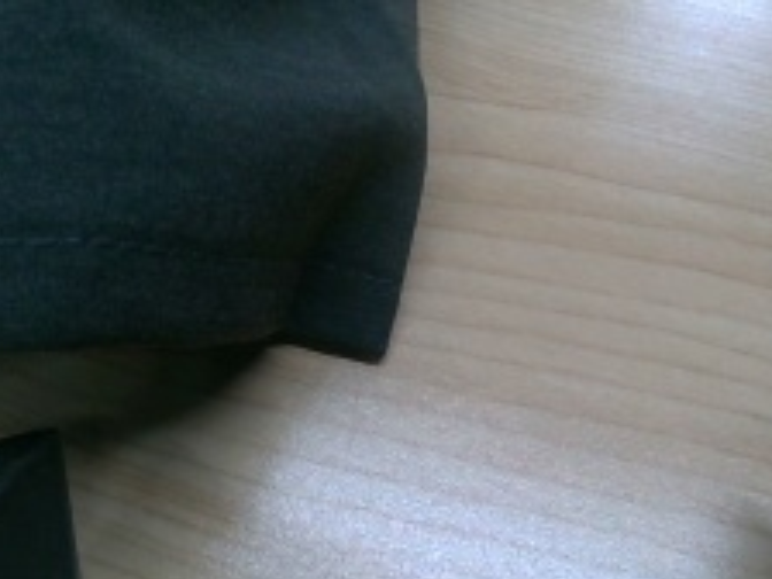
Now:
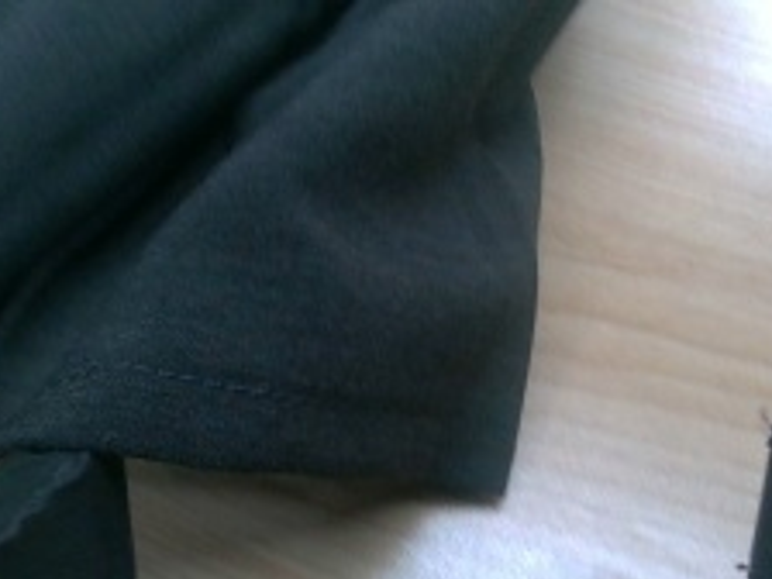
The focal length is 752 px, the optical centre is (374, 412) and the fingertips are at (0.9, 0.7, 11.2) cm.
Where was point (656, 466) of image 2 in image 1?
[563, 310]
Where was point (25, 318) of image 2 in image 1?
out of view
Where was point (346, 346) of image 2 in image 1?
[183, 174]
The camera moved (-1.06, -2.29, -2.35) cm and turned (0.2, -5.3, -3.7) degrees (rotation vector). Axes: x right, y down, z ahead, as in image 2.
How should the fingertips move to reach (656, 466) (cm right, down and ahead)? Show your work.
In image 1: (563, 310)
Lens distortion: small
Corrected for the turn = (563, 310) rotated by (-0.2, 5.3, 3.7) degrees = (645, 325)
Shift in y = 325 - 466 = -141 px
Pixels from centre = 325 - 412 = -87 px
Depth = (focal length × move down - pixels from centre × move ahead) / shift = (752 × (-2.29) - (-87) × (-2.35)) / (-141) = (-1722.08 - 204.45) / (-141) = -1926.53 / (-141) = 13.7 cm
Right of the camera = (x - centre x) × depth / focal length = (656 - 374) × 13.7 / 752 = 5.1 cm
Down from the camera = (y - centre y) × depth / focal length = (466 - 412) × 13.7 / 752 = 1.0 cm
Offset = (right, down, depth) - fingertips = (5.1, 1.0, 13.7) - (0.9, 0.7, 11.2) = (4.2, 0.3, 2.5) cm
Between the fingers? no
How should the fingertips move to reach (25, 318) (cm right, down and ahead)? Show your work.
In image 1: out of view, so can't triangulate
Depth ≈ 15.0 cm
Right of the camera = (x - centre x) × depth / focal length = (25 - 374) × 15.0 / 752 = -7.0 cm
Down from the camera = (y - centre y) × depth / focal length = (318 - 412) × 15.0 / 752 = -1.9 cm
Offset = (right, down, depth) - fingertips = (-7.0, -1.9, 15.0) - (0.9, 0.7, 11.2) = (-7.9, -2.6, 3.8) cm
Between the fingers? no
